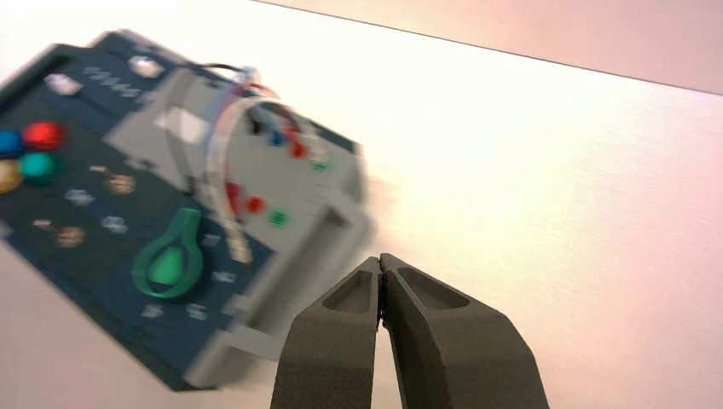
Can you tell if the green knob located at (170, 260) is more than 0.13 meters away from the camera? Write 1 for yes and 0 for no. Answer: 1
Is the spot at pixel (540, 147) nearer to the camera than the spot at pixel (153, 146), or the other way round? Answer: the spot at pixel (153, 146)
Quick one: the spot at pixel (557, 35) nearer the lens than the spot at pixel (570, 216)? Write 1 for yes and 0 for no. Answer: 0
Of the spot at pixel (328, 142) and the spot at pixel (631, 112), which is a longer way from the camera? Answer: the spot at pixel (631, 112)
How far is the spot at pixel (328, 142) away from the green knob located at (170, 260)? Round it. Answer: ~0.15 meters
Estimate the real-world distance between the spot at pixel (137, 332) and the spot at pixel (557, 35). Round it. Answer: ~0.52 meters
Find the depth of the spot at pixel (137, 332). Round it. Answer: ~0.25 meters
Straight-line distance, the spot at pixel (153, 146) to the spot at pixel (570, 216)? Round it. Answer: ~0.39 meters
